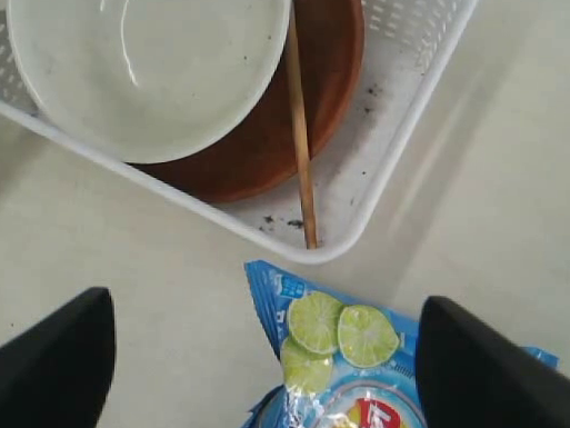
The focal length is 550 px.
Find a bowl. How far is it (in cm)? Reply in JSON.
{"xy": [148, 49], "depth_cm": 27.0}
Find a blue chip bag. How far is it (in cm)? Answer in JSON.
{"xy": [343, 421], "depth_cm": 20.5}
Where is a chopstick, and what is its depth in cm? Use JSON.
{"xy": [291, 48], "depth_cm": 23.3}
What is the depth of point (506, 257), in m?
0.261
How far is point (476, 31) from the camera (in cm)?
29.3
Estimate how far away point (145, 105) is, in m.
0.267
